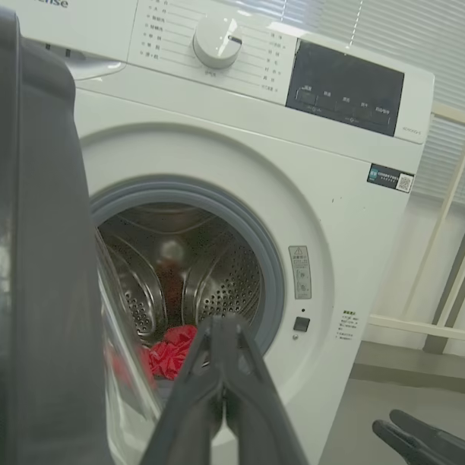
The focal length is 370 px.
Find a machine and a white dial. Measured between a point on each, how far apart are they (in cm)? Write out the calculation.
Machine: pixel (251, 122), depth ≈ 44.2 cm
White dial: pixel (217, 40), depth ≈ 40.9 cm
Difference across the image ≈ 9.0 cm
Depth difference = 44.2 - 40.9 = 3.3 cm
Distance = sqrt(difference across the image^2 + depth difference^2) = sqrt(9.0^2 + 3.3^2) = 9.6 cm
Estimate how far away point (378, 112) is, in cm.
45.7
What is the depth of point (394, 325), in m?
1.494
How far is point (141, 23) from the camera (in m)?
0.408
